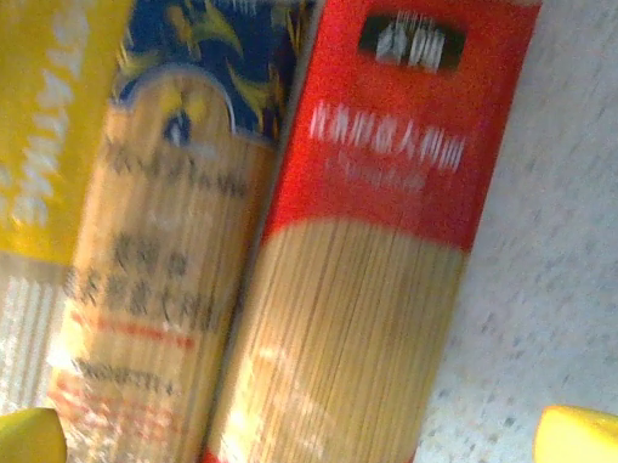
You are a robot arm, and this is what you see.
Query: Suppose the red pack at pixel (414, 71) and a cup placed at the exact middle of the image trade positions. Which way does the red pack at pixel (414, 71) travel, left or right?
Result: left
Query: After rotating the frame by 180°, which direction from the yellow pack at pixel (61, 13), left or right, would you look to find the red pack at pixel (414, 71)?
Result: left
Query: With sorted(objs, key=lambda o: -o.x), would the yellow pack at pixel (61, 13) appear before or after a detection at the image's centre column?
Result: after
